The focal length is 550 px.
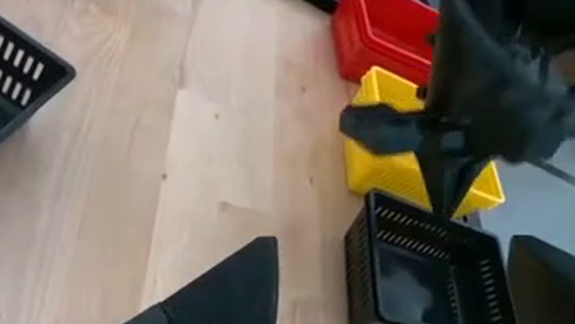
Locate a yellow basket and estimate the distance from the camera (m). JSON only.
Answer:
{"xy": [378, 173], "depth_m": 0.488}

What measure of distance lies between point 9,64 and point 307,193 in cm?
24.2

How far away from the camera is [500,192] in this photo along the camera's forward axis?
513 mm

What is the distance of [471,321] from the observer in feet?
1.555

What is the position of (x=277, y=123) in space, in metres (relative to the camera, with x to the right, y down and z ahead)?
(-0.008, -0.035, 0.501)

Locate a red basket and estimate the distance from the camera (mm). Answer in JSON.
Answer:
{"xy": [388, 24], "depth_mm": 651}

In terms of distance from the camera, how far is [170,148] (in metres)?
0.423

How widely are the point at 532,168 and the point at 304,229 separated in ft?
7.870

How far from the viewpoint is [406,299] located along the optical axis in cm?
46.3

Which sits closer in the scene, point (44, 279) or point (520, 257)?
point (520, 257)

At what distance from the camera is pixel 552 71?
1.025 ft

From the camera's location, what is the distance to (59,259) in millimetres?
338

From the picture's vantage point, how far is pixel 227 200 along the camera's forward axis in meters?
0.425

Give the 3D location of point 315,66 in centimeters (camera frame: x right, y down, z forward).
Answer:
(3.2, -10.2, 58.0)

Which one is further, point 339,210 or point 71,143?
point 339,210

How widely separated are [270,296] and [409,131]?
265 millimetres

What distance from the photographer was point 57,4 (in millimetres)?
441

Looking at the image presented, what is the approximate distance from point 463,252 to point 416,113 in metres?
0.195

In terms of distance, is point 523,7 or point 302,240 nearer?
point 523,7
